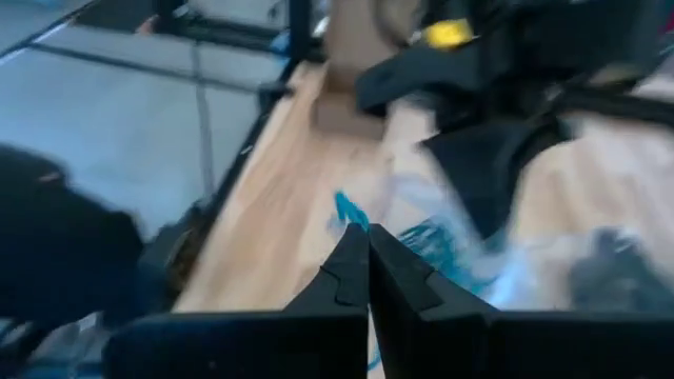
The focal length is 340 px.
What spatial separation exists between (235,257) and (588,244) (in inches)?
15.21

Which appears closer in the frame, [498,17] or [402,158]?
[498,17]

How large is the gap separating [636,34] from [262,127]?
412 millimetres

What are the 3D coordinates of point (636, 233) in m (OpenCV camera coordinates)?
(0.373, 0.056, 0.421)

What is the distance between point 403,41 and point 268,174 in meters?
0.274

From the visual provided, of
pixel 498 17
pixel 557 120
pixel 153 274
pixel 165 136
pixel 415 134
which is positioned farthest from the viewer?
pixel 165 136

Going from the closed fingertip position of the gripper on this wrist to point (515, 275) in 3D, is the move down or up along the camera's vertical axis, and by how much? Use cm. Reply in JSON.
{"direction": "down", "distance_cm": 7.5}

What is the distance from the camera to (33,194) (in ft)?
1.599

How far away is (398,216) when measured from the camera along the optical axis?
40.8 cm

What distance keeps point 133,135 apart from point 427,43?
1.647 meters

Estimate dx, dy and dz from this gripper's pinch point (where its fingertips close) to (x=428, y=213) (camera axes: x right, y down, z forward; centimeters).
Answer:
(10.0, 1.1, 30.5)

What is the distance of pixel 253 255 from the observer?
0.357m

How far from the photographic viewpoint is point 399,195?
429 millimetres

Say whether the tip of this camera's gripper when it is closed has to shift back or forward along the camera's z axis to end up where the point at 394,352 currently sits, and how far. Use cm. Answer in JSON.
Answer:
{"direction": "back", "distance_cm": 3.5}

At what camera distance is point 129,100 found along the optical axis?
163.8cm

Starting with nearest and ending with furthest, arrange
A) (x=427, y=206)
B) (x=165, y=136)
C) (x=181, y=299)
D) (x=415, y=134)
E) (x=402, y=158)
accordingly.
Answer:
(x=181, y=299), (x=427, y=206), (x=402, y=158), (x=415, y=134), (x=165, y=136)

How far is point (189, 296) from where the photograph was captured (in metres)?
0.323

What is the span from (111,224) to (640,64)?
66.6cm

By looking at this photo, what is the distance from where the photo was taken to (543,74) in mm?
184

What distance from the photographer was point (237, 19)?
649 millimetres

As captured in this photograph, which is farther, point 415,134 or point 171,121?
point 171,121

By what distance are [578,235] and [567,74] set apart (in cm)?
31.4

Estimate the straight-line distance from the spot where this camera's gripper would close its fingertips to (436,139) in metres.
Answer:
0.116

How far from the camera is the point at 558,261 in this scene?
0.384 m

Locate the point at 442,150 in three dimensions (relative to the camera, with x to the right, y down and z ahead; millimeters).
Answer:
(65, -23, 208)

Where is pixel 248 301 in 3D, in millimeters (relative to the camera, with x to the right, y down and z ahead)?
(-84, 108, 325)
